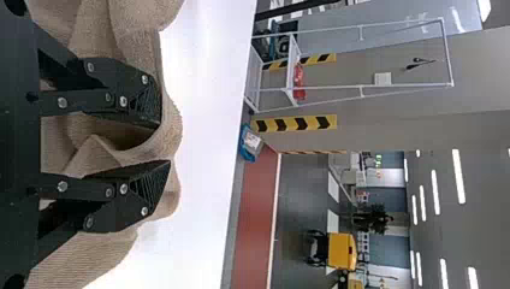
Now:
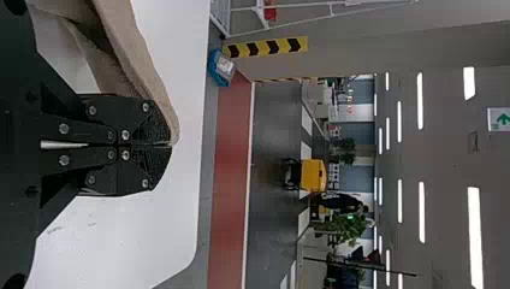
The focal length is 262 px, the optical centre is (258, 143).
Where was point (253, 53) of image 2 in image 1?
[281, 129]
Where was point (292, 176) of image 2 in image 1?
[319, 251]
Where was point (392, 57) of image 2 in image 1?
[428, 136]
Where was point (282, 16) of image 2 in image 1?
[311, 96]
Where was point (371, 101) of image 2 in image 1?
[400, 166]
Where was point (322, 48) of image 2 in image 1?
[353, 127]
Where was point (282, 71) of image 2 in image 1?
[309, 145]
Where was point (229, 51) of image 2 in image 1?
[257, 125]
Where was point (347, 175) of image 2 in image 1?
[378, 245]
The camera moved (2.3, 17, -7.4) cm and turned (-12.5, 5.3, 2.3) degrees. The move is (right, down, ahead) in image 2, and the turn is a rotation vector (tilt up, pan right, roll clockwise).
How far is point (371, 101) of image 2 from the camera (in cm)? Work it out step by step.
Same point in image 1: (400, 166)
Lens distortion: small
With the camera's turn undone = (400, 166) rotated by (12.5, -5.3, -2.3) degrees = (370, 104)
Parallax in y = 104 - 101 = 3 px, too small to triangulate
Depth ≈ 1305.7 cm
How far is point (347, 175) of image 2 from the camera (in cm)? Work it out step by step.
Same point in image 1: (378, 245)
Lens distortion: small
With the camera's turn undone = (378, 245) rotated by (12.5, -5.3, -2.3) degrees = (347, 177)
Parallax in y = 177 - 175 = 2 px, too small to triangulate
Depth ≈ 1407.5 cm
